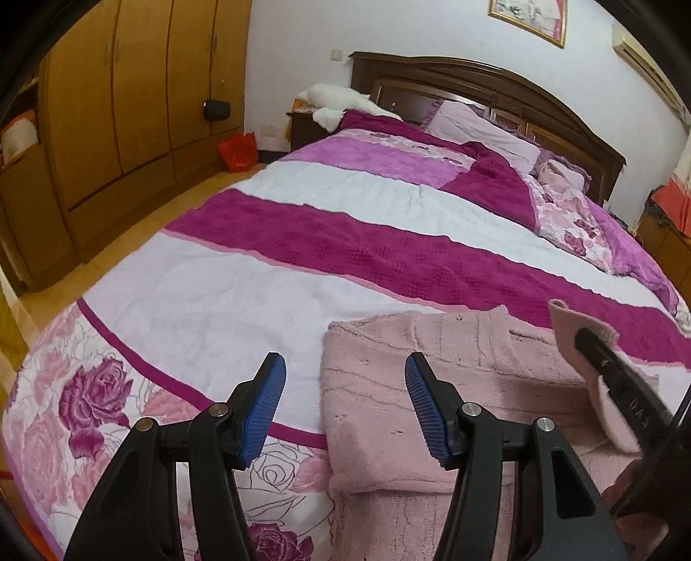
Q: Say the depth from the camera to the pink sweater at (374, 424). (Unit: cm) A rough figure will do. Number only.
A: 19
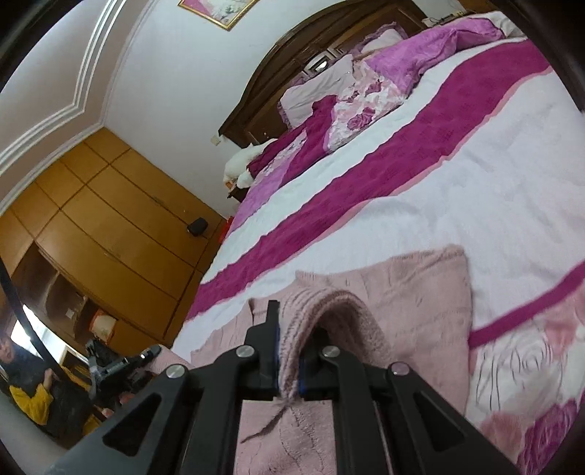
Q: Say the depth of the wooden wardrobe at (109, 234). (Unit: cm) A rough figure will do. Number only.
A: 159
